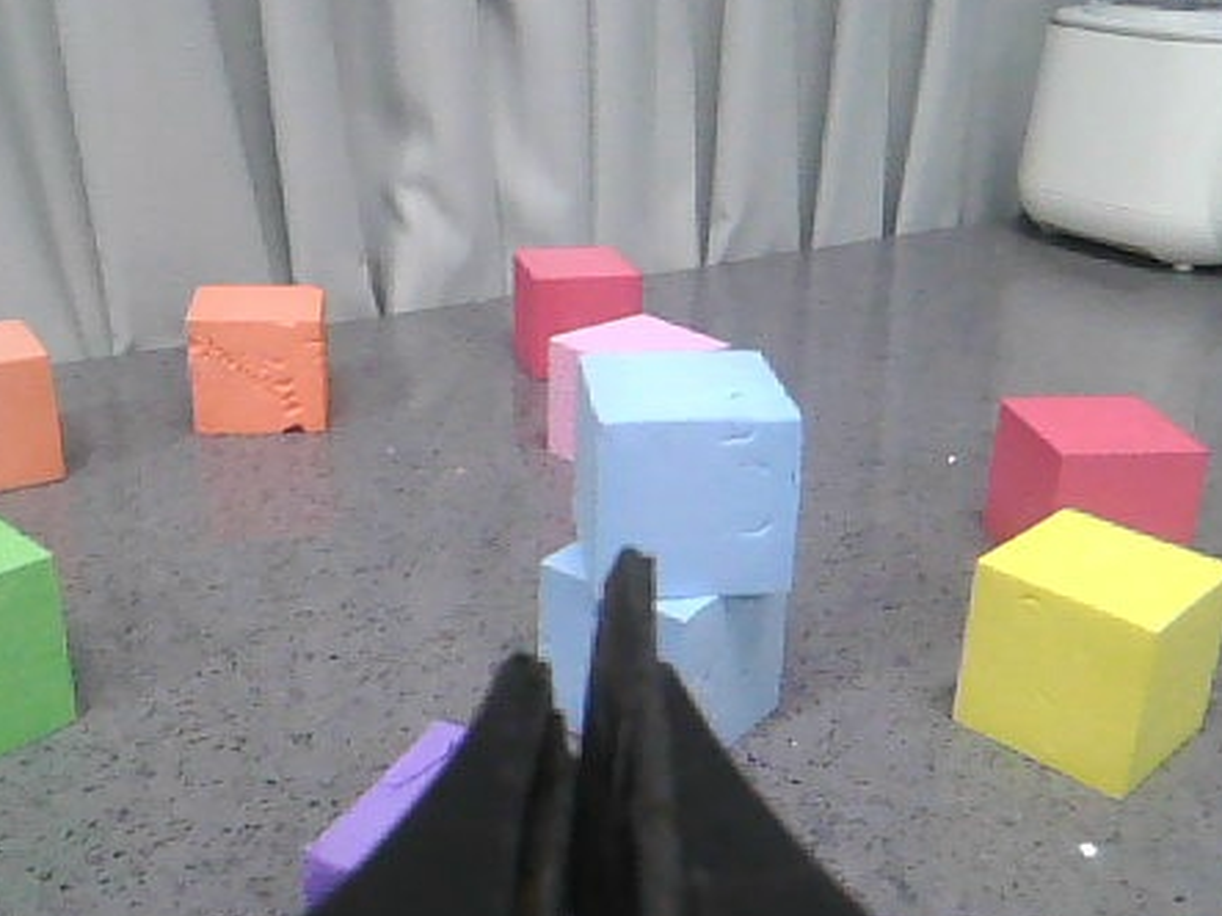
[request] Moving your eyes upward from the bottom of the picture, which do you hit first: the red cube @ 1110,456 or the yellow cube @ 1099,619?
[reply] The yellow cube
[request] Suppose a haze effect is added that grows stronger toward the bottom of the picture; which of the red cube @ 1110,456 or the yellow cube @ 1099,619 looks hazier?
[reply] The yellow cube
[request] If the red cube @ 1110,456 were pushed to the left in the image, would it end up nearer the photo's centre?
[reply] Yes
